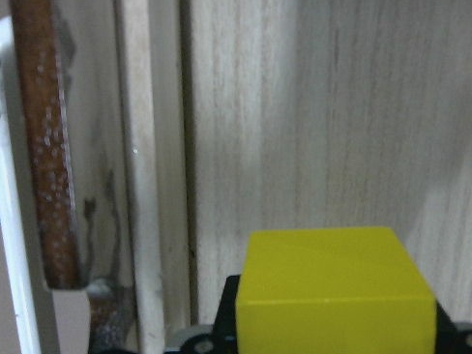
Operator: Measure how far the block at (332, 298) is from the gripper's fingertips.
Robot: 5.6 cm
